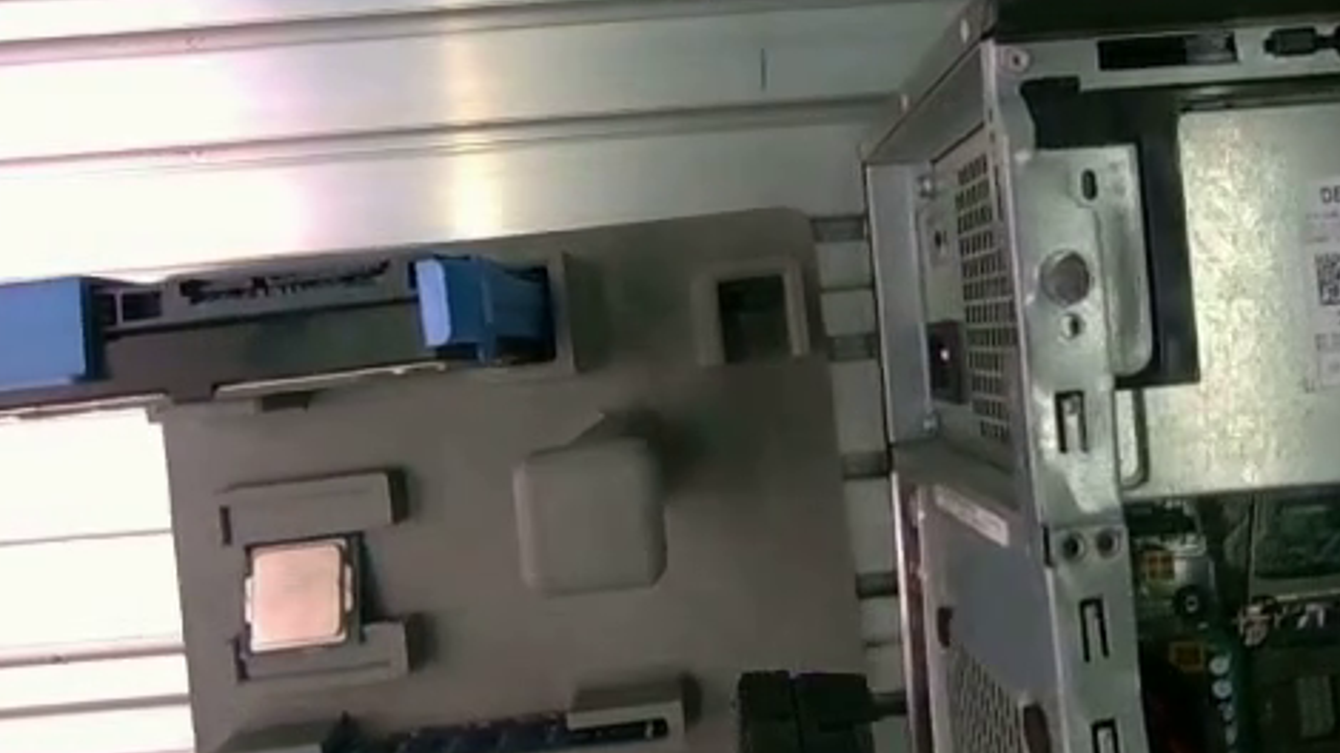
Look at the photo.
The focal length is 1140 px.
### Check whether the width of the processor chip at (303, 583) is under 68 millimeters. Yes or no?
yes

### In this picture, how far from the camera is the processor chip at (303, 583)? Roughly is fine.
0.36 meters

